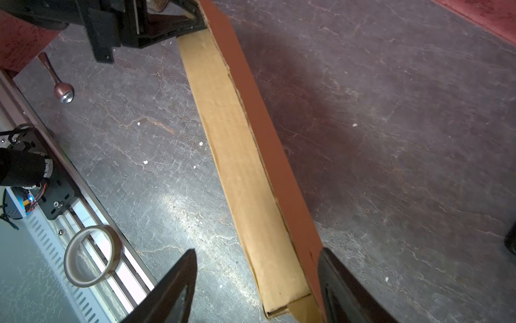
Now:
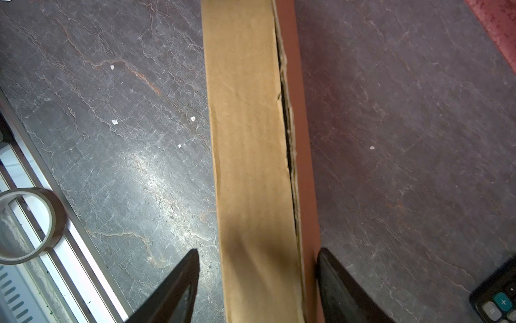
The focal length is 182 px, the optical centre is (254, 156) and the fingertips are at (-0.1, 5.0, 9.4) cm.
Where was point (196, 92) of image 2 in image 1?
[199, 123]
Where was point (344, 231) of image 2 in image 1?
[349, 204]
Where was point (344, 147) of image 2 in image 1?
[329, 131]
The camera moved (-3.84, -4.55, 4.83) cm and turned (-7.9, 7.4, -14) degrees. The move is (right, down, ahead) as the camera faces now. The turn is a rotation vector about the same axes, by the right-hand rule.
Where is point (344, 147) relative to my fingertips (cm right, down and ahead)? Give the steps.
Match in image 1: (329, 131)
Lens distortion: small
Without the rotation = (329, 131) rotated by (7.9, -7.4, 14) degrees = (311, 123)
Parallax in x = 311 - 344 = -33 px
Pixels from centre = 311 - 254 = 57 px
Depth = (focal length * move right - pixels from centre * move ahead) / parallax = (182 * (-3.84) - 57 * 4.83) / (-33) = (-698.88 - 275.31) / (-33) = -974.19 / (-33) = 29.5 cm
Right of the camera = (x - centre x) * depth / focal length = (344 - 254) * 29.5 / 182 = 14.6 cm
Down from the camera = (y - centre y) * depth / focal length = (147 - 156) * 29.5 / 182 = -1.5 cm
From the fingertips = (right, down, depth) - fingertips = (14.6, -1.5, 29.5) - (-0.1, 5.0, 9.4) = (14.7, -6.5, 20.1) cm
Between the fingers? no
